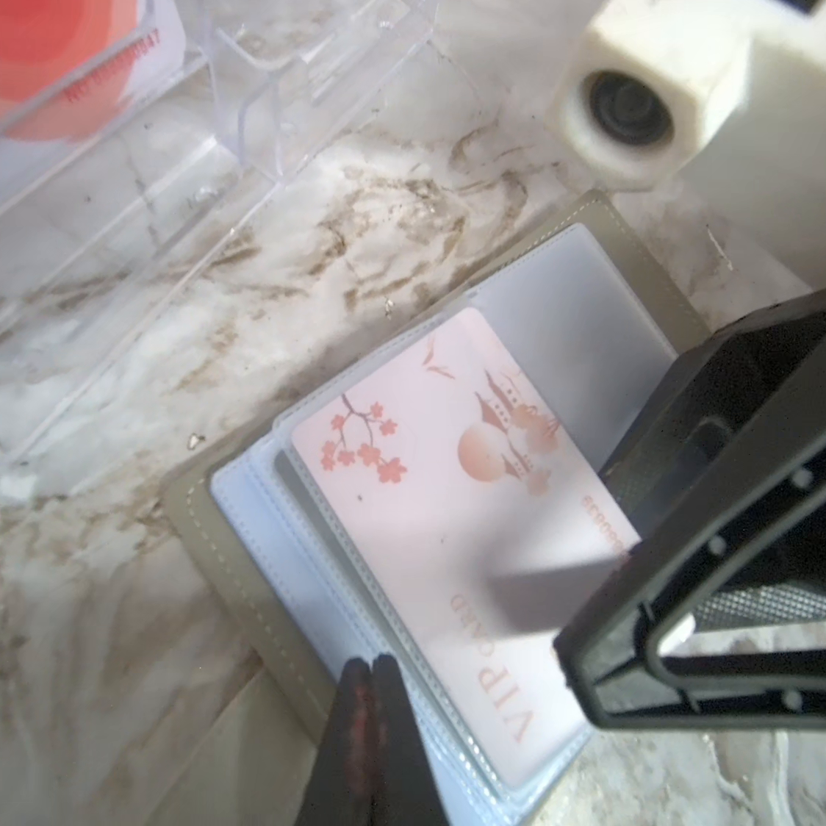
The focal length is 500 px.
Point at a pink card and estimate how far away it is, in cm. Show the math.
Pixel: (489, 530)
Endpoints: (395, 610), (597, 478)
Apparent size = sqrt((597 - 395)^2 + (610 - 478)^2) = 241 px
True size ≈ 5.3 cm
Distance from the camera = focal length * true size / apparent size = 500 * 5.3 / 241 = 11.0 cm
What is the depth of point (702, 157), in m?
0.11
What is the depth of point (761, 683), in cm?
7.9
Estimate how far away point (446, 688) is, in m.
0.10
